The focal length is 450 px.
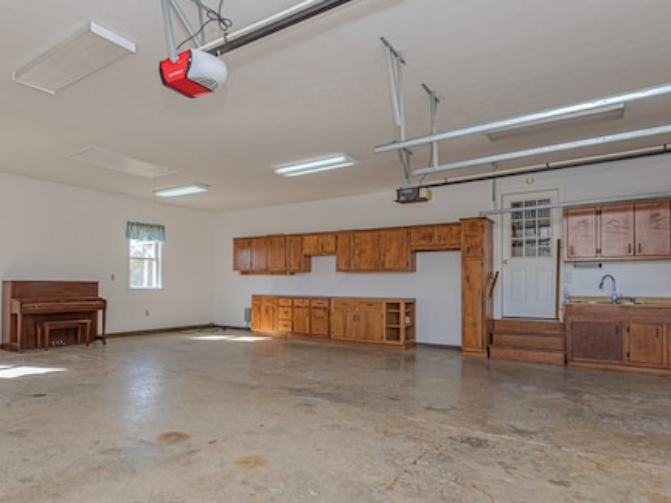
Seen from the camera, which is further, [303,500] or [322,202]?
[322,202]

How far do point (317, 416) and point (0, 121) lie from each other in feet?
15.8

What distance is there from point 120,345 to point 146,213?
10.4ft

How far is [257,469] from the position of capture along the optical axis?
8.84ft

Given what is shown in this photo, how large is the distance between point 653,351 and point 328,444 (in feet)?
16.7

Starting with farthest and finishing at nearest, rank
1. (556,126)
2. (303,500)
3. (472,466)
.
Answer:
1. (556,126)
2. (472,466)
3. (303,500)

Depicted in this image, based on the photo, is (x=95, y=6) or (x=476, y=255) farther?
(x=476, y=255)

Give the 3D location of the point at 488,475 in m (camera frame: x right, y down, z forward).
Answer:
(0.92, 1.38, 2.77)

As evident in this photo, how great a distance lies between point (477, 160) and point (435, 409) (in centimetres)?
232

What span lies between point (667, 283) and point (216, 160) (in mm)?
6646

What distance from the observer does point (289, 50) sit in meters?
3.63

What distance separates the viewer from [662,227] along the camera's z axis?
21.5 feet

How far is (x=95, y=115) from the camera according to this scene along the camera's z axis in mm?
4748

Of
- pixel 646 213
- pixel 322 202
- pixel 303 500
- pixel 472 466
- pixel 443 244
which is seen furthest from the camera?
pixel 322 202

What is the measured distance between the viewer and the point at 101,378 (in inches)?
200

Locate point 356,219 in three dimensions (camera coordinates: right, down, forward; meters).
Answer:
(0.39, -0.64, 9.41)

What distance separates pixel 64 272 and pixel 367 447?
7251 millimetres

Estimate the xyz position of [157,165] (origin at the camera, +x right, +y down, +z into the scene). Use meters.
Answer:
(-2.76, -1.33, 6.76)

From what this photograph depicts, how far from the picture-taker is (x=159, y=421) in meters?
3.55

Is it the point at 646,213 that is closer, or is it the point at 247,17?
the point at 247,17

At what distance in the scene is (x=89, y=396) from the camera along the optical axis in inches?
167

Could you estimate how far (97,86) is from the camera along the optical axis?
13.3 ft

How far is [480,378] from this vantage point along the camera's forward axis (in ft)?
18.7
